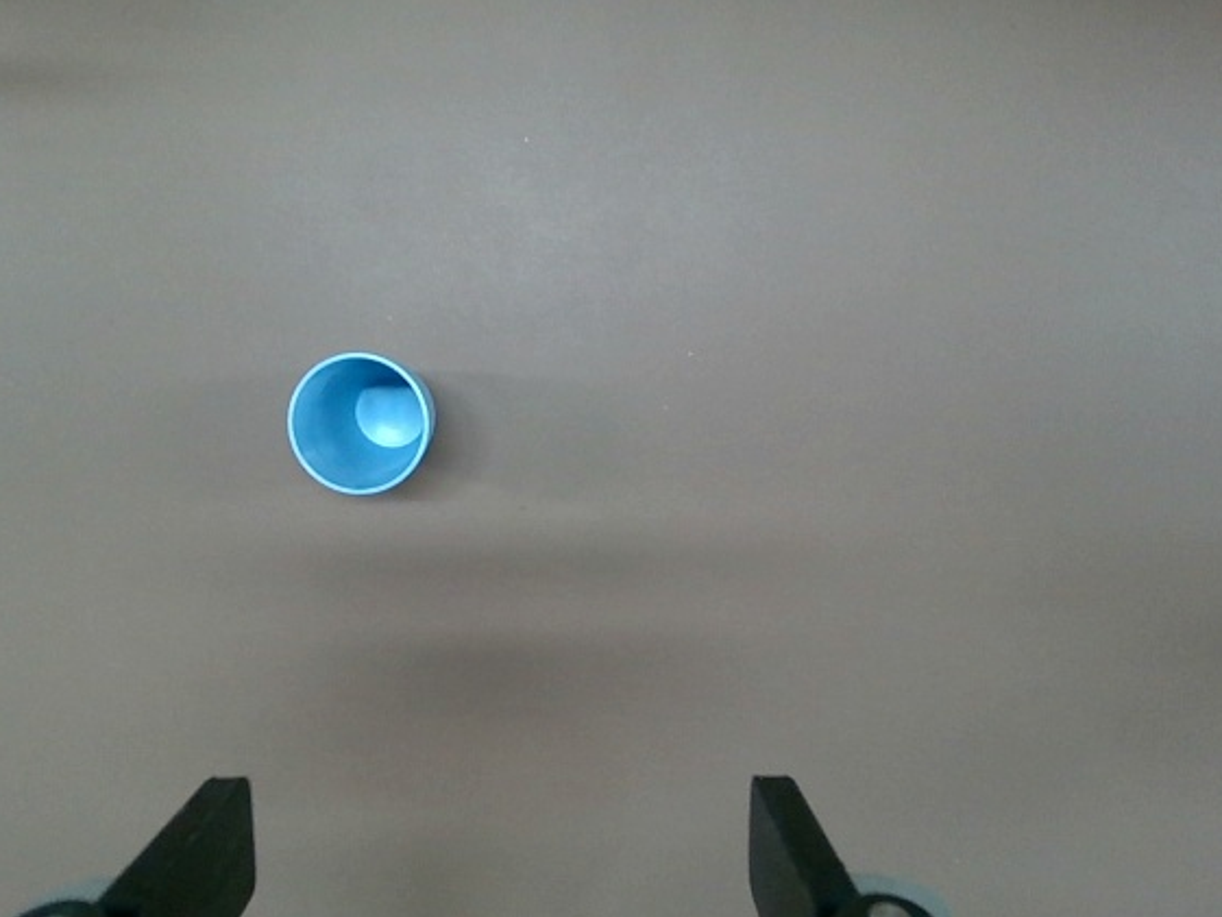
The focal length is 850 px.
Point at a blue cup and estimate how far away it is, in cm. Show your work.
Pixel: (360, 410)
Endpoints: (361, 353), (361, 493)
Size in the image = 493 - 353 = 140 px
Actual size ~ 8.8 cm
Depth = focal length * actual size / size in the image = 850 * 8.8 / 140 = 53.4 cm
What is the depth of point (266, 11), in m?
0.526
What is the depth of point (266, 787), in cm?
61.5
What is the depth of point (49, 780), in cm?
61.1
